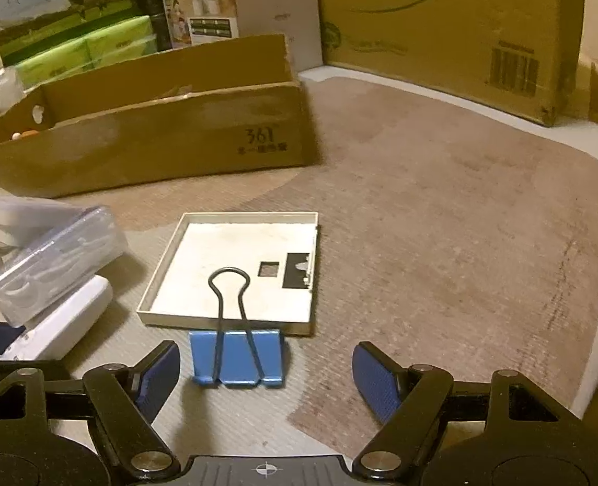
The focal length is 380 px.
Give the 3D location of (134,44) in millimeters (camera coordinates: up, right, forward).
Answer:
(361, -289, 594)

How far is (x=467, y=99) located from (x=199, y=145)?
305 millimetres

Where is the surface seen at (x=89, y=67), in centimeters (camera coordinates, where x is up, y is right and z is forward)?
(30.6, -35.3, 55.3)

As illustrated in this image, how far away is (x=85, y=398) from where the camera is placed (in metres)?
0.076

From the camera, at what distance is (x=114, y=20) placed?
0.590 meters

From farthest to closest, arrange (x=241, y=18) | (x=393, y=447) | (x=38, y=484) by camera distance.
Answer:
(x=241, y=18), (x=393, y=447), (x=38, y=484)

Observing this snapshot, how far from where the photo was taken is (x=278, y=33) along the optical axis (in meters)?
0.409

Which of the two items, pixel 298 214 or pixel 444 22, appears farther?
pixel 444 22

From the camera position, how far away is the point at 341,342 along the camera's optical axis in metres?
0.176

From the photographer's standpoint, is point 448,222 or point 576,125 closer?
point 448,222

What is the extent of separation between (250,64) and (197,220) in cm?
27.0

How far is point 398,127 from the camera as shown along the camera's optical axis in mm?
341

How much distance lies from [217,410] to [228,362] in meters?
0.022

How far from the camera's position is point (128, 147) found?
10.66 inches

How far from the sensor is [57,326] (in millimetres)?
163

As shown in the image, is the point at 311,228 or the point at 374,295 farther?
the point at 311,228

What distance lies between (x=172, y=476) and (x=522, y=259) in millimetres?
216

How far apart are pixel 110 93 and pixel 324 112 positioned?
27.8 centimetres

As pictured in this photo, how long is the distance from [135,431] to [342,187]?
23.1cm

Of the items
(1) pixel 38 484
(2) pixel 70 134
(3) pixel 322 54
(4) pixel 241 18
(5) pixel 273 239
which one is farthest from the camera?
(3) pixel 322 54

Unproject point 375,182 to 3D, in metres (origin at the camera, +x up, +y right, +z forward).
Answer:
(0.043, 0.055, 0.275)

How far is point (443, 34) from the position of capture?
1.213ft

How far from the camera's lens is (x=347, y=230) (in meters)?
0.236
